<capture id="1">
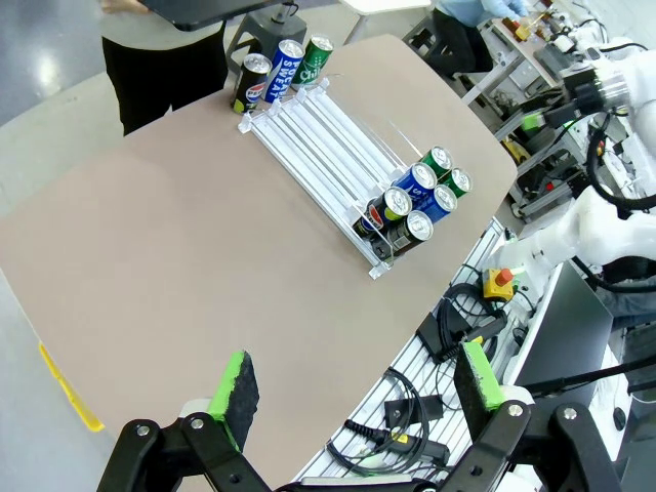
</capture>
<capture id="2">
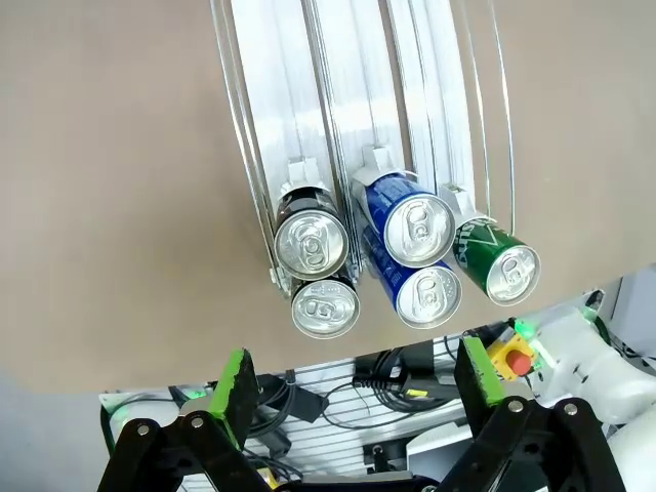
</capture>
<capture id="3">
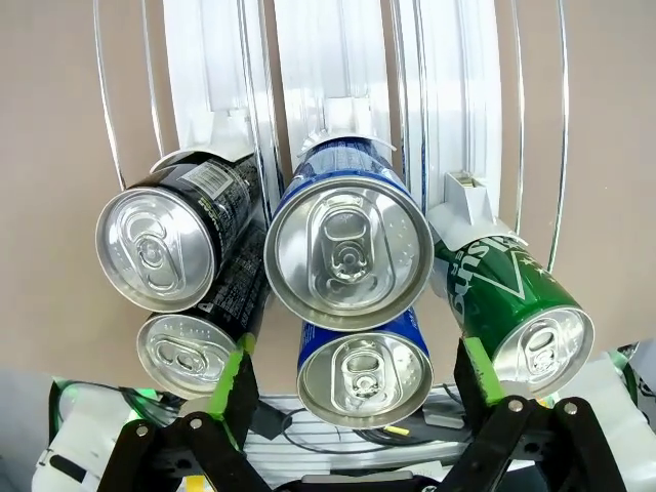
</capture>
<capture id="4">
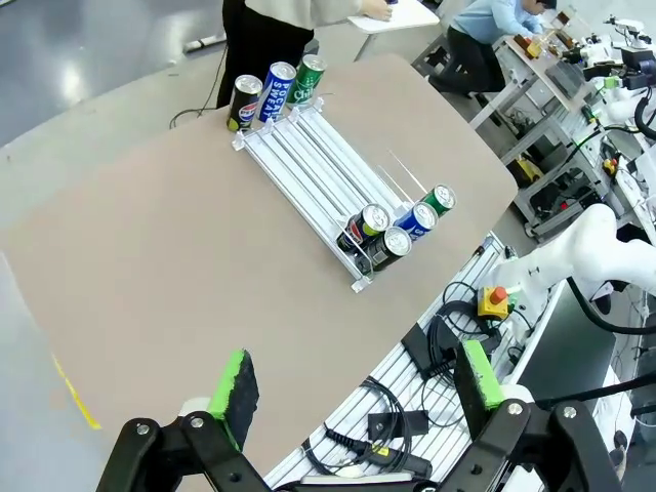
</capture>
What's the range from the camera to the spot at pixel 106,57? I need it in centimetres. 169.8
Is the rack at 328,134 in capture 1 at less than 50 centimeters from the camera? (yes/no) no
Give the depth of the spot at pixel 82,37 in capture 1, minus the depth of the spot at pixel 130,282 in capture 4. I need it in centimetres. 100.6
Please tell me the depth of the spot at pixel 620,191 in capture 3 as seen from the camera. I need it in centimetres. 24.0
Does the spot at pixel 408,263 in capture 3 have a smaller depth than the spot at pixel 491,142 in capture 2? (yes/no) yes
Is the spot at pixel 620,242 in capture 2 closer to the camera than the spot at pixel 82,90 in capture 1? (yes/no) yes
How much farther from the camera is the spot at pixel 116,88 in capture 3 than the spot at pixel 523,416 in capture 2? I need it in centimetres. 12.9
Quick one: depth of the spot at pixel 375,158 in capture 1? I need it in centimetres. 76.3
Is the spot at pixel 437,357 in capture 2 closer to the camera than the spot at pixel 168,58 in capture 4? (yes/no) yes
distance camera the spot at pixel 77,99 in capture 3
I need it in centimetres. 21.7
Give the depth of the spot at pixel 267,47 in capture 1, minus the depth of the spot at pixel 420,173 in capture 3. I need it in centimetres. 135.4
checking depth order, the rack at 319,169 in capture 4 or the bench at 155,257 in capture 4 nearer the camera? bench
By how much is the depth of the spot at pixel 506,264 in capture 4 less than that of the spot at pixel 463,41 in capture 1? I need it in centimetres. 123.9
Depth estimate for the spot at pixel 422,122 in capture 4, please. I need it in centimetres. 96.8
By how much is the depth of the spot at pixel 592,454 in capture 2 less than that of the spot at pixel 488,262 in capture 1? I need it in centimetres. 96.1
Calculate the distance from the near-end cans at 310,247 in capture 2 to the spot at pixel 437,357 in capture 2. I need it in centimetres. 48.7
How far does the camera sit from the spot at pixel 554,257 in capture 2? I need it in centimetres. 43.3
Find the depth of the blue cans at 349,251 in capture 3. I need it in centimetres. 11.0
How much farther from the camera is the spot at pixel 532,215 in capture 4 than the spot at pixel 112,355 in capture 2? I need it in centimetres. 192.6
